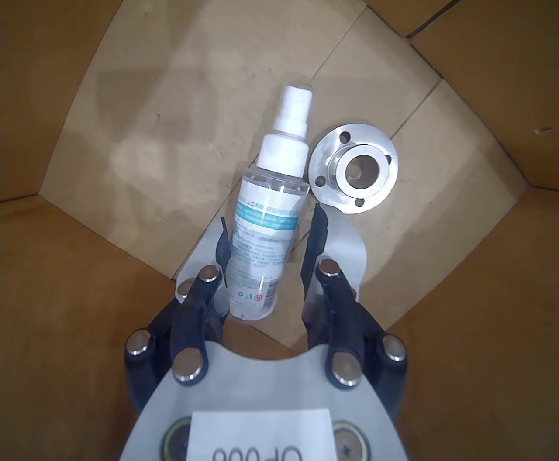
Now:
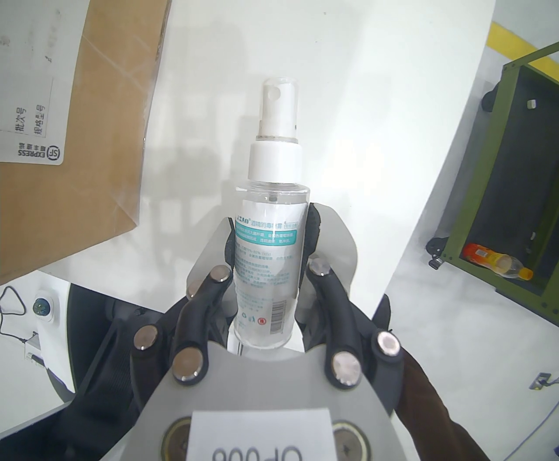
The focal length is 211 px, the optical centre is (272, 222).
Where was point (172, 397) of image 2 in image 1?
on the gripper
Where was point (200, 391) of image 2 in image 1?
on the gripper
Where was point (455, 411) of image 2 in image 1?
hidden
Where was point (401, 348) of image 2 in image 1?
on the gripper
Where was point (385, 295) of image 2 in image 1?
hidden
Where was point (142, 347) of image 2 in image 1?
on the gripper
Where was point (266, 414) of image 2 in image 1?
on the gripper
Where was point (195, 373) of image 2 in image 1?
on the gripper
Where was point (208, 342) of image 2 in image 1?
on the gripper
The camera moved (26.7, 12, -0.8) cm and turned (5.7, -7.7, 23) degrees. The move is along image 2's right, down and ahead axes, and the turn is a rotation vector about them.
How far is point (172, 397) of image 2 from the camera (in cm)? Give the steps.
Same point in image 1: it moves with the camera, so can't triangulate
Depth ≈ 5.1 cm
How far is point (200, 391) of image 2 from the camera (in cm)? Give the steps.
Same point in image 1: it moves with the camera, so can't triangulate
Depth ≈ 5.2 cm
